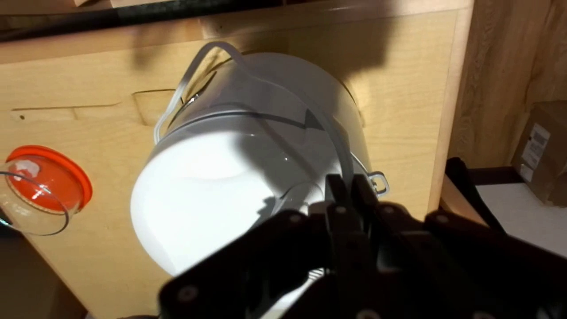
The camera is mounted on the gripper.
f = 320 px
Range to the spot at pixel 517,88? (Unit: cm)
Roughly 127.6 cm from the viewpoint.
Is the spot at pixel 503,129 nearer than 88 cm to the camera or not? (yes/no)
No.
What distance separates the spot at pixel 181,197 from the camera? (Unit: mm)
It's roughly 302 mm from the lens.
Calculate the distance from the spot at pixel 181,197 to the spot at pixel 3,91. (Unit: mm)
About 459 mm apart.
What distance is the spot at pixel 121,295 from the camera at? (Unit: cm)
The camera is 88.9 cm from the spot at pixel 121,295.
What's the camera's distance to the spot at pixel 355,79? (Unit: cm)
About 49.2 cm from the camera.
